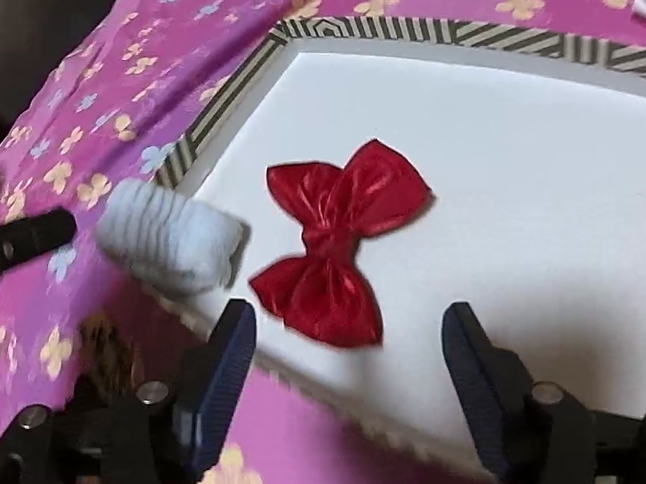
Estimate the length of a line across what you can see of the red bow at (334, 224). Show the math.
Physical span: about 10.0 cm
Opposite edges: (298, 330), (361, 147)
Span in pixels = sqrt((361 - 298)^2 + (330 - 147)^2) = 194 px
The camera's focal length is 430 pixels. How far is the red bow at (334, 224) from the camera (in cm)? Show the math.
Depth = focal length * physical span / span in pixels = 430 * 10.0 / 194 = 22.2 cm
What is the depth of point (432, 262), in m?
0.205
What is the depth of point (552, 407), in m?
0.067
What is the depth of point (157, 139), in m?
0.355
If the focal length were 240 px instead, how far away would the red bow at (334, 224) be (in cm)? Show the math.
Depth = focal length * physical span / span in pixels = 240 * 10.0 / 194 = 12.4 cm
